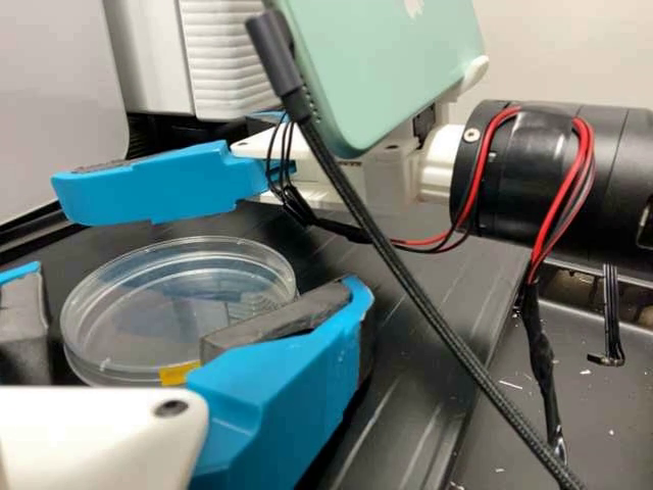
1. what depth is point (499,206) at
164 millimeters.
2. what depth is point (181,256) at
218 millimeters.
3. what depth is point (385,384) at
169 millimeters.
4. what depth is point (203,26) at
325 millimeters.
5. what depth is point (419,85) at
157 millimeters.
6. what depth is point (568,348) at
412 millimeters.
